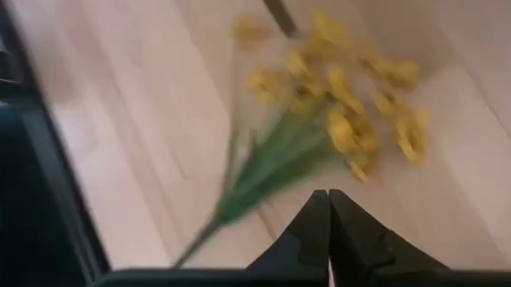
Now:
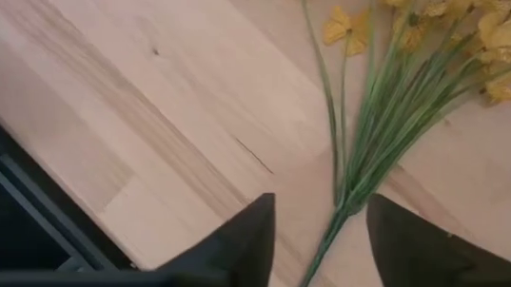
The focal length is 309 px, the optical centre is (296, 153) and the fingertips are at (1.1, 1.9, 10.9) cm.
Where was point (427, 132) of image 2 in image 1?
[298, 182]
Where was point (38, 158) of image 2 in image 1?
[54, 114]
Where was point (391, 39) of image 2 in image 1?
[286, 101]
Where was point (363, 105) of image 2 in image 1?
[255, 144]
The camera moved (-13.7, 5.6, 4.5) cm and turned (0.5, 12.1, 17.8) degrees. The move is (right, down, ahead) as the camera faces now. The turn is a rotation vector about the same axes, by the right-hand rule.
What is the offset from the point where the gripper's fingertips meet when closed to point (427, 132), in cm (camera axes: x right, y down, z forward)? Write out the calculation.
Match in image 1: (298, 182)
Lens distortion: small
Without the rotation = (298, 182) rotated by (-0.5, -12.1, -17.8) degrees = (242, 193)
Disparity in x = 242 − 427 = -185 px
Pixels from centre = 242 − 296 = -54 px
Depth = (focal length × move right − pixels from centre × move ahead) ÷ disparity = (309 × (-13.7) − (-54) × 4.5) ÷ (-185) = (-4233.3 − (-243)) ÷ (-185) = -3990.3 ÷ (-185) = 21.6 cm
Right of the camera = (x − centre x) × depth ÷ focal length = (427 − 296) × 21.6 ÷ 309 = 9.2 cm
Down from the camera = (y − centre y) × depth ÷ focal length = (132 − 153) × 21.6 ÷ 309 = -1.5 cm
Offset = (right, down, depth) − fingertips = (9.2, -1.5, 21.6) − (1.1, 1.9, 10.9) = (8.1, -3.4, 10.7) cm
Would the fingertips close on that exact spot? no
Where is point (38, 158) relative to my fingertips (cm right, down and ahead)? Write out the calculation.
Match in image 1: (54, 114)
Lens distortion: small
Without the rotation = (54, 114) rotated by (-0.5, -12.1, -17.8) degrees = (-74, 213)
Disparity in x = -74 − 38 = -112 px
Pixels from centre = -74 − 296 = -370 px
Depth = (focal length × move right − pixels from centre × move ahead) ÷ disparity = (309 × (-13.7) − (-370) × 4.5) ÷ (-112) = (-4233.3 − (-1665)) ÷ (-112) = -2568.3 ÷ (-112) = 22.9 cm
Right of the camera ≈ -19.4 cm
Down from the camera ≈ 0.4 cm
Offset = (right, down, depth) − fingertips = (-19.4, 0.4, 22.9) − (1.1, 1.9, 10.9) = (-20.5, -1.5, 12.0) cm
Would the fingertips close on that exact spot? no
